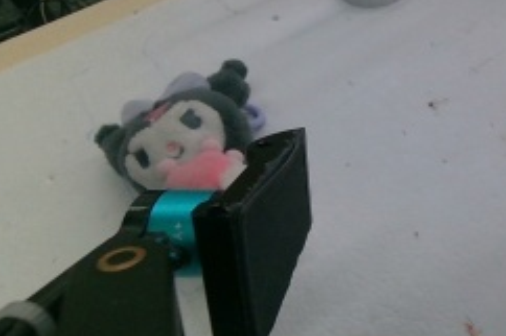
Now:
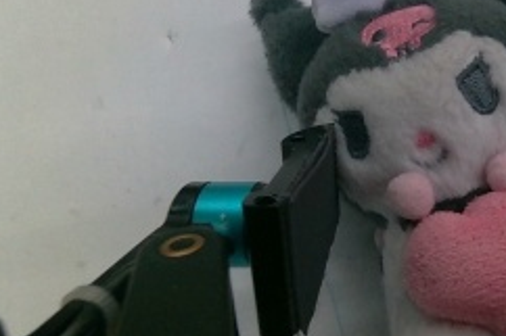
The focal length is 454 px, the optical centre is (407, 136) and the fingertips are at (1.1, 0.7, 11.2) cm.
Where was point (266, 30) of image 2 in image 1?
[104, 145]
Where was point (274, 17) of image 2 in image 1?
[107, 137]
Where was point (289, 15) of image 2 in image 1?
[113, 132]
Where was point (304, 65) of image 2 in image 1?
[119, 146]
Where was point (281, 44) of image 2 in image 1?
[110, 146]
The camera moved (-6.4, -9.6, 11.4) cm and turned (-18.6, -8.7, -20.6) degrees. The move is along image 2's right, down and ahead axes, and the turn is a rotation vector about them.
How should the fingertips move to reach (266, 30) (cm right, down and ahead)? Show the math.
In image 1: (104, 145)
Lens distortion: small
Without the rotation = (104, 145) rotated by (18.6, 8.7, 20.6) degrees = (216, -96)
Shift in y = -96 - 30 = -126 px
Pixels from centre = -96 - 136 = -232 px
Depth = (focal length * move down - pixels from centre * move ahead) / shift = (454 * (-9.6) - (-232) * 11.4) / (-126) = (-4358.4 - (-2644.8)) / (-126) = -1713.6 / (-126) = 13.6 cm
Right of the camera = (x - centre x) * depth / focal length = (266 - 407) * 13.6 / 454 = -4.2 cm
Down from the camera = (y - centre y) * depth / focal length = (30 - 136) * 13.6 / 454 = -3.2 cm
Offset = (right, down, depth) - fingertips = (-4.2, -3.2, 13.6) - (1.1, 0.7, 11.2) = (-5.3, -3.9, 2.4) cm
Would the fingertips close on that exact spot? no
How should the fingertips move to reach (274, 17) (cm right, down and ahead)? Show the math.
In image 1: (107, 137)
Lens distortion: small
Without the rotation = (107, 137) rotated by (18.6, 8.7, 20.6) degrees = (220, -104)
Shift in y = -104 - 17 = -121 px
Pixels from centre = -104 - 136 = -240 px
Depth = (focal length * move down - pixels from centre * move ahead) / shift = (454 * (-9.6) - (-240) * 11.4) / (-121) = (-4358.4 - (-2736)) / (-121) = -1622.4 / (-121) = 13.4 cm
Right of the camera = (x - centre x) * depth / focal length = (274 - 407) * 13.4 / 454 = -3.9 cm
Down from the camera = (y - centre y) * depth / focal length = (17 - 136) * 13.4 / 454 = -3.5 cm
Offset = (right, down, depth) - fingertips = (-3.9, -3.5, 13.4) - (1.1, 0.7, 11.2) = (-5.0, -4.2, 2.2) cm
Would the fingertips close on that exact spot? no
